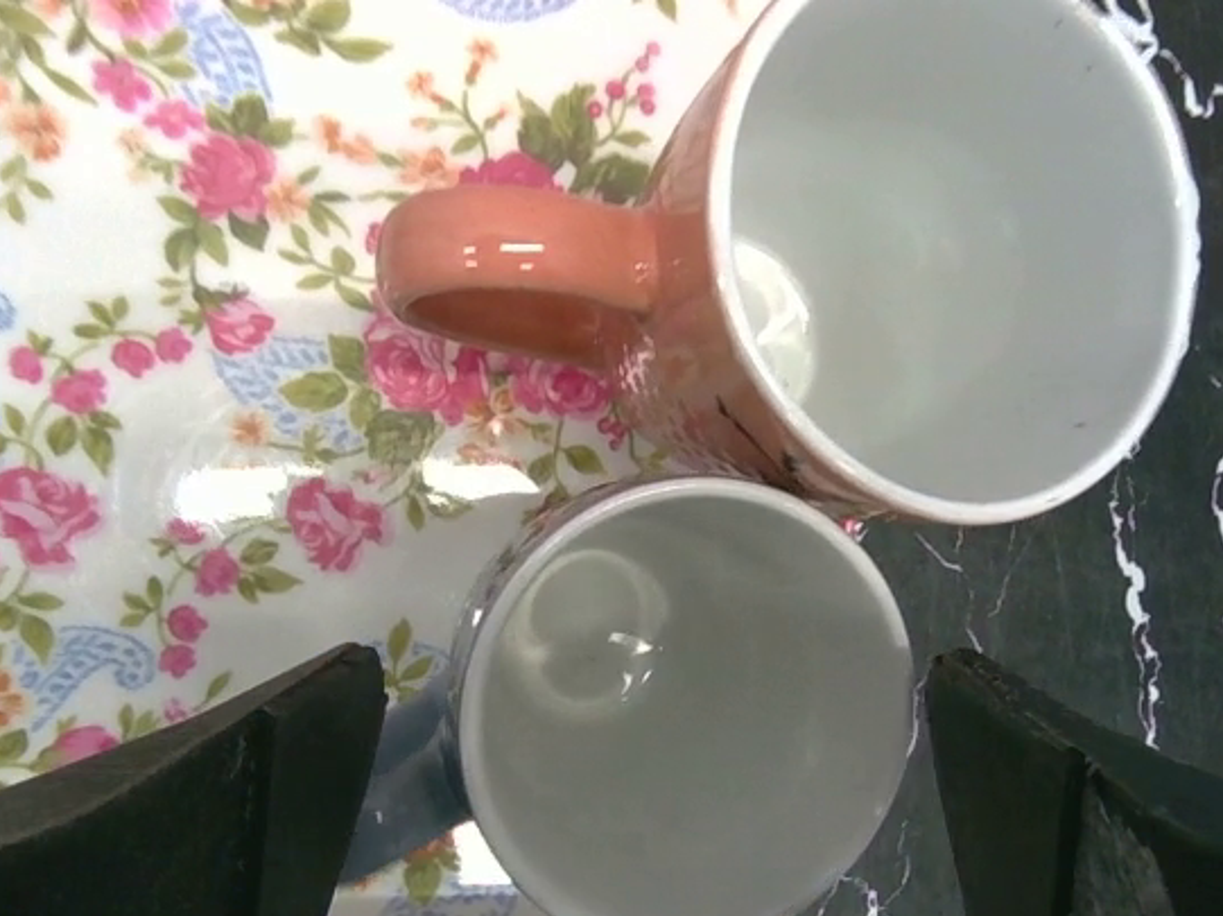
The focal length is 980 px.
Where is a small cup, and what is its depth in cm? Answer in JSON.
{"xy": [875, 310], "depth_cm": 21.1}
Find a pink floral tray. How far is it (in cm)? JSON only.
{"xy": [129, 476], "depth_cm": 19.2}
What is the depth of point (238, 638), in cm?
20.0
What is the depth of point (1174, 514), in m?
0.284
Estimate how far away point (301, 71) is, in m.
0.200
